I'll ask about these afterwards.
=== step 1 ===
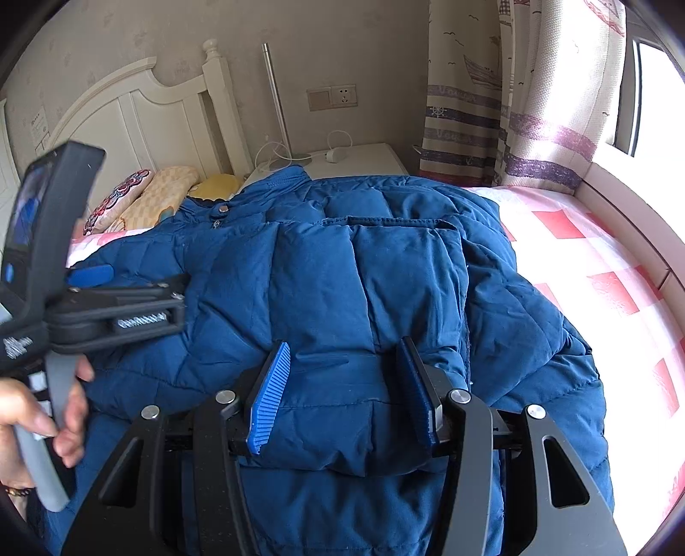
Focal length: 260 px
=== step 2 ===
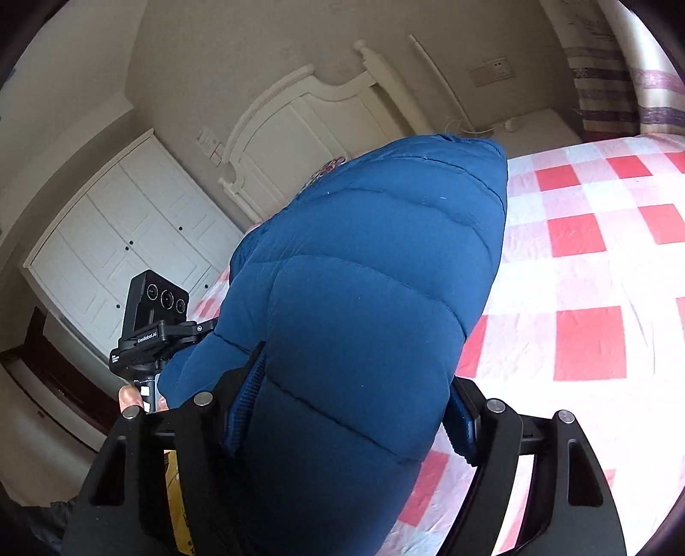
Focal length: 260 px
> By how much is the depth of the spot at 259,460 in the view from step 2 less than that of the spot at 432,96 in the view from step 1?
0.435 metres
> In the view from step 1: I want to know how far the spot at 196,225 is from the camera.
0.267 metres
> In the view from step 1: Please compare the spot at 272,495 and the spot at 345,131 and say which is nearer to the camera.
the spot at 272,495
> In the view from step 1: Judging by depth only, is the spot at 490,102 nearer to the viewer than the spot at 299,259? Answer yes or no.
no
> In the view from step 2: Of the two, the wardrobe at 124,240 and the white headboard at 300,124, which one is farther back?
the wardrobe
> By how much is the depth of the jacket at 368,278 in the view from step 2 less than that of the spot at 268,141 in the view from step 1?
0.760 metres
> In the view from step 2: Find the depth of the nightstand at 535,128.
0.572 metres
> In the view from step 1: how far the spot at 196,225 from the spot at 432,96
0.613 metres
